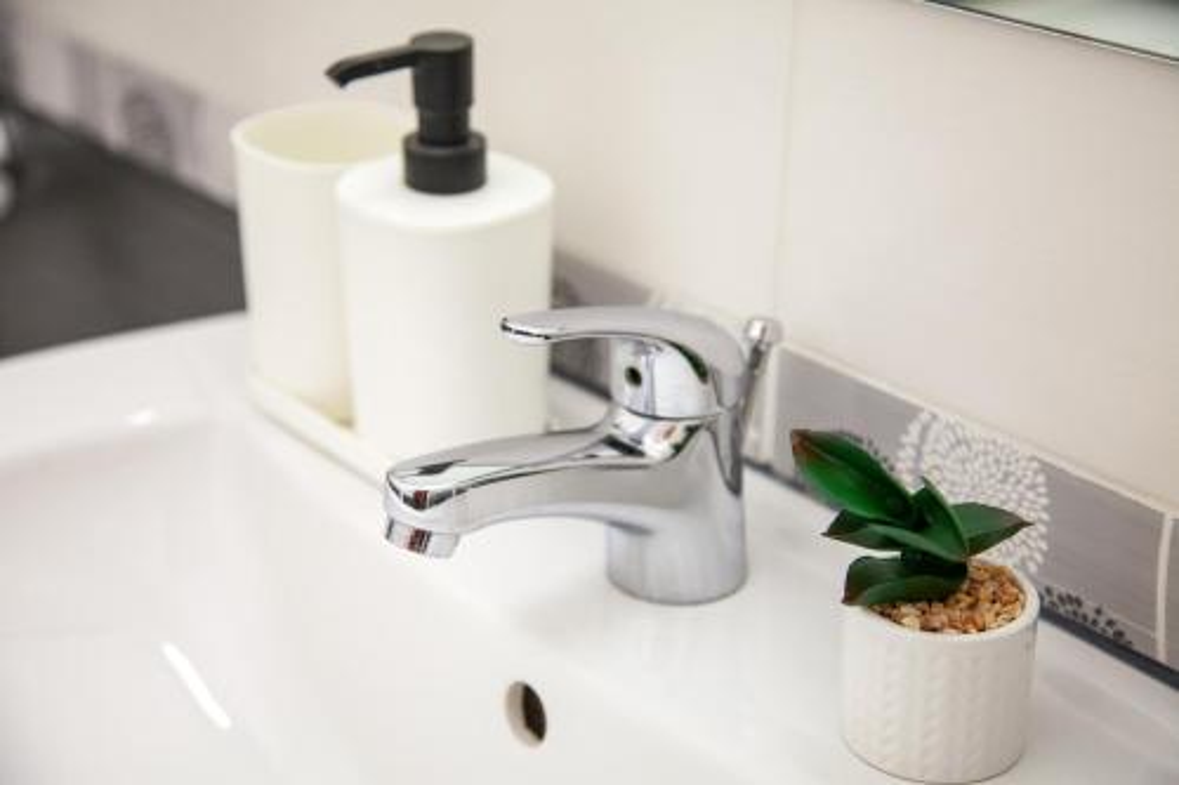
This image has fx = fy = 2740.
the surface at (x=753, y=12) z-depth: 40.9in
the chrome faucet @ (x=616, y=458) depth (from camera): 39.5in
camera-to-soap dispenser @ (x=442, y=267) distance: 41.2in
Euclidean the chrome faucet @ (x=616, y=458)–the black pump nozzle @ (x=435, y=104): 6.2in
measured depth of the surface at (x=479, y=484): 38.4in
